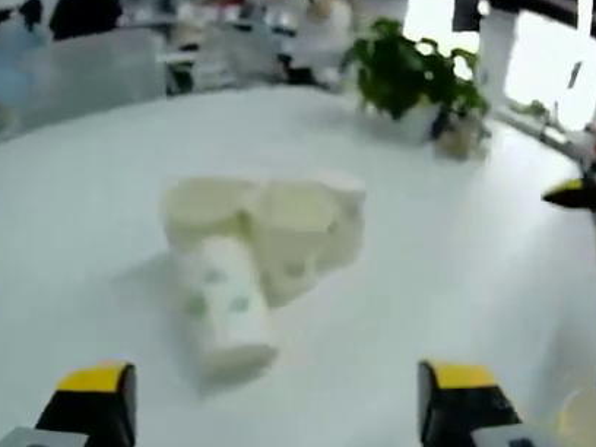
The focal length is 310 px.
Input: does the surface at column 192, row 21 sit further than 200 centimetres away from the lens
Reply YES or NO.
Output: YES
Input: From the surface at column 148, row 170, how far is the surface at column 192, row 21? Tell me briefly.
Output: approx 439.6 centimetres
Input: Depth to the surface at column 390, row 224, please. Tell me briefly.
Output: About 39.5 centimetres.
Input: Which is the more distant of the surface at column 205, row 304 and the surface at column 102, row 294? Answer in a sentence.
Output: The surface at column 102, row 294 lies farther out.
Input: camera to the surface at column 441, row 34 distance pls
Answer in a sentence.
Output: That's 400.5 centimetres.
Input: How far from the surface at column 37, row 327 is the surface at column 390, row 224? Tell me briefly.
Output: Straight line: 41.3 centimetres.
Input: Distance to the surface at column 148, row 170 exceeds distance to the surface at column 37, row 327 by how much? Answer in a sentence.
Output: The surface at column 148, row 170 sits 26.0 centimetres further back.
